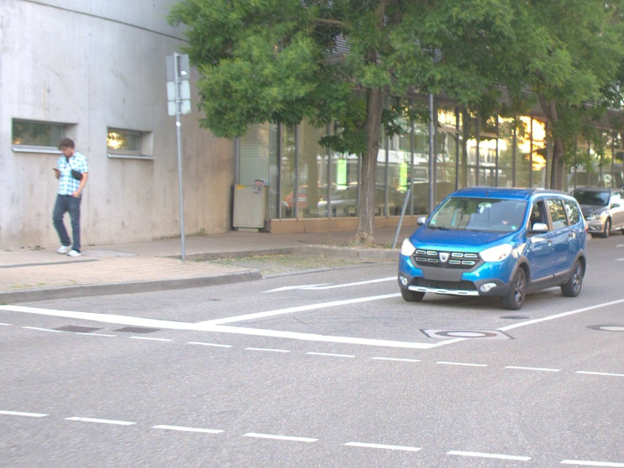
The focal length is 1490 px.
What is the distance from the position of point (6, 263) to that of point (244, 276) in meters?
3.81

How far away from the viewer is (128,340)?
1617 cm

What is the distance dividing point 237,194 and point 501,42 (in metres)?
7.71

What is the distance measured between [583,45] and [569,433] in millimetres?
21747

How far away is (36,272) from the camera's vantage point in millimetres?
22173

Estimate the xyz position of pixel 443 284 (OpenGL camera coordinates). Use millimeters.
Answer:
(1796, -681, -20276)

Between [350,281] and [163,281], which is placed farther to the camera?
[350,281]

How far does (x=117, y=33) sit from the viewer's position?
2744 cm

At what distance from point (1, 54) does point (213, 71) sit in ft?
19.2

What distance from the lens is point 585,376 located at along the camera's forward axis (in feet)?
46.9

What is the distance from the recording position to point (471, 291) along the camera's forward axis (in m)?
20.4

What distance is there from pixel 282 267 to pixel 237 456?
1839 cm

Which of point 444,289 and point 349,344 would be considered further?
point 444,289

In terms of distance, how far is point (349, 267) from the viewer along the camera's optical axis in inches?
1123

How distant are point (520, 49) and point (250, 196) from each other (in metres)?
9.96

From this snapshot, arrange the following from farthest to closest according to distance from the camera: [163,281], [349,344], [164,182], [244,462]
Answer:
[164,182] > [163,281] > [349,344] > [244,462]

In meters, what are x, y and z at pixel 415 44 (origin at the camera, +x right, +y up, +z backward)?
(1.88, 3.43, -27.02)

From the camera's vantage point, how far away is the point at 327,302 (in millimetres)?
21544

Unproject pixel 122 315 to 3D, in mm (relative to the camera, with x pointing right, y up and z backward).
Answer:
(-2353, -1009, -18544)

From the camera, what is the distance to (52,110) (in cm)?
2550

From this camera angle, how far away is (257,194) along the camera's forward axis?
35.6 meters

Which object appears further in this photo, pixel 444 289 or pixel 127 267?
pixel 127 267

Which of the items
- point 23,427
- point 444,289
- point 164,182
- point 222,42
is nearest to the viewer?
point 23,427
